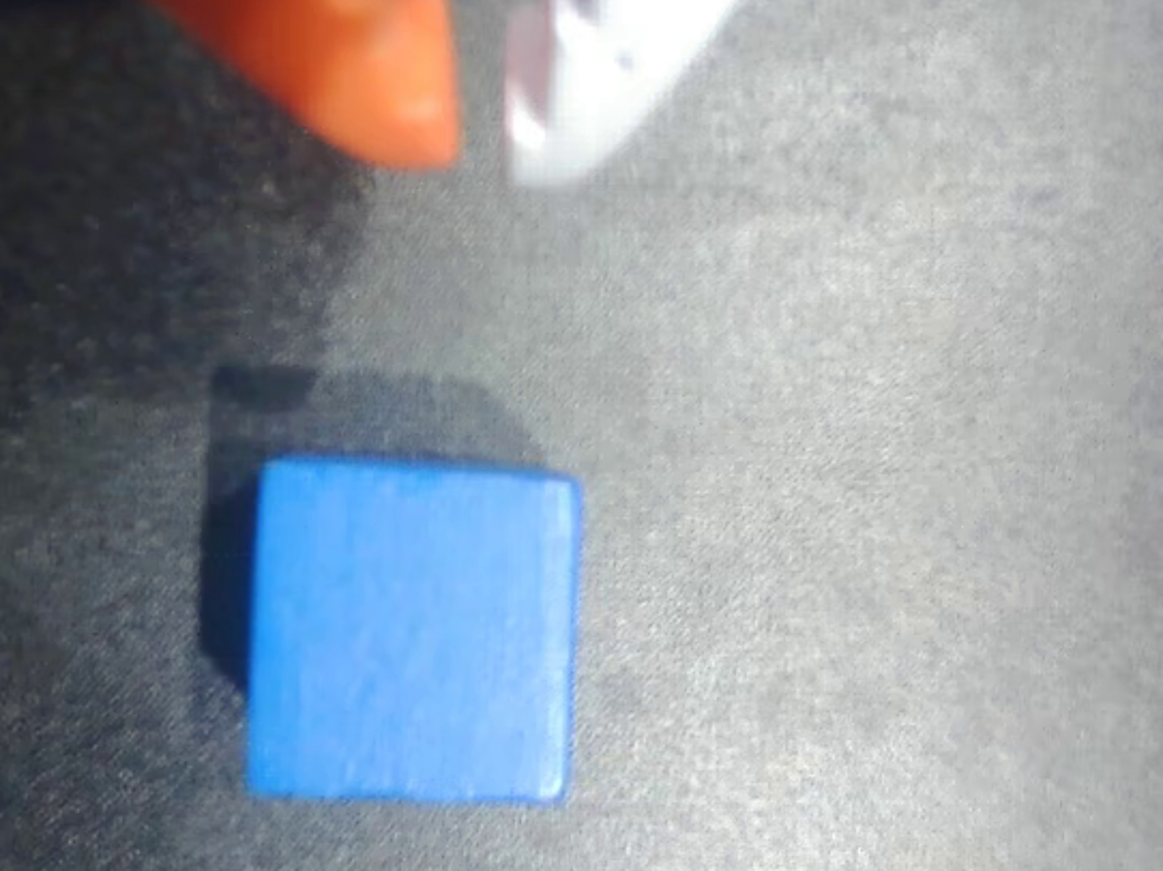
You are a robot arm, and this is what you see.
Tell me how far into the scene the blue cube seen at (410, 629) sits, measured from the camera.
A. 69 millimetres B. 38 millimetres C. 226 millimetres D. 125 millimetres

D.

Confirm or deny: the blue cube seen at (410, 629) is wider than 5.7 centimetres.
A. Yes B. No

B.

